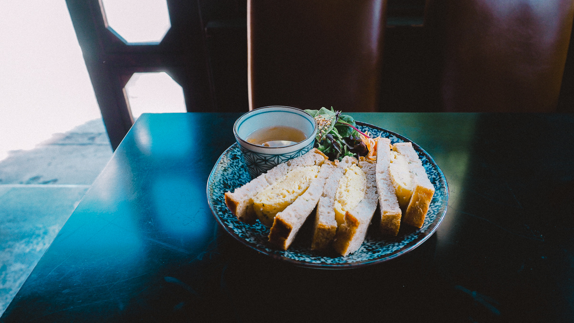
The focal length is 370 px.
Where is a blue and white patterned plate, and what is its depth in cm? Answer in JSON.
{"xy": [300, 248], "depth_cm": 32.5}
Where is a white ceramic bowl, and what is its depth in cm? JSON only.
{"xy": [272, 119], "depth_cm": 43.4}
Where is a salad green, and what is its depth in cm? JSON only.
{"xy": [338, 134], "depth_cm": 45.7}
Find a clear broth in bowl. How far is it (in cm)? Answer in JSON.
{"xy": [276, 136], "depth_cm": 43.8}
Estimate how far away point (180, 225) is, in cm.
36.5
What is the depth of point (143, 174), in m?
0.436
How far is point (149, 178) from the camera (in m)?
0.430
